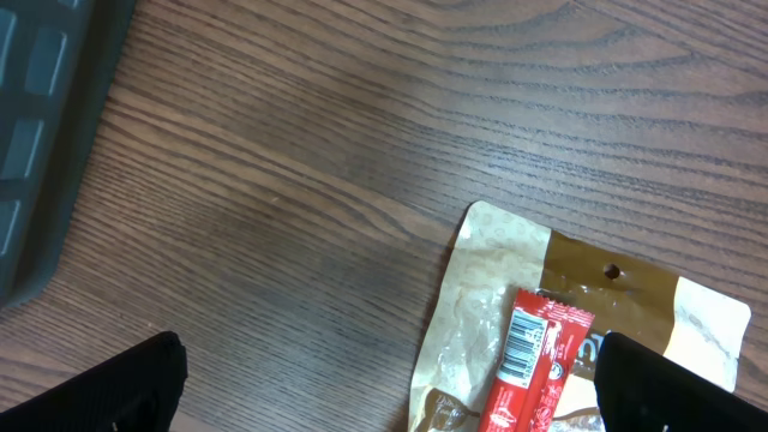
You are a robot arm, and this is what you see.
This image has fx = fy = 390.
Question: Which side of the photo is the red wrapper on, left or right?
Answer: right

Question: From the camera's perspective, should a hand pushing the red wrapper sideways toward the gripper start on its right or left side?
Answer: right

Question: If the gripper moved sideways into the brown snack pouch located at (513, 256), which side of the gripper, left or right, would lead into the contact, as the camera sees it?
Answer: right

